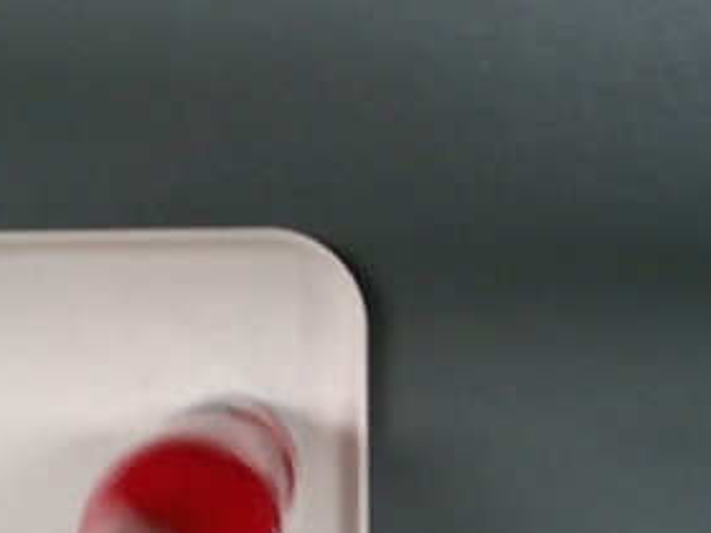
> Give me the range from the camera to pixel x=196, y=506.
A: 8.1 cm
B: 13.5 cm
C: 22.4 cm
C: 22.4 cm
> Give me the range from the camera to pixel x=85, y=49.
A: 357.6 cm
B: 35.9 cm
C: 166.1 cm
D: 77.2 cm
B: 35.9 cm
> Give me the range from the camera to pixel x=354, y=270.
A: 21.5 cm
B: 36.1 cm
B: 36.1 cm
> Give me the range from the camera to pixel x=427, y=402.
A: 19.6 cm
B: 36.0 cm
B: 36.0 cm
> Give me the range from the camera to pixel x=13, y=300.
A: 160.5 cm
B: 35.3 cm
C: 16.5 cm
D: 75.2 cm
B: 35.3 cm
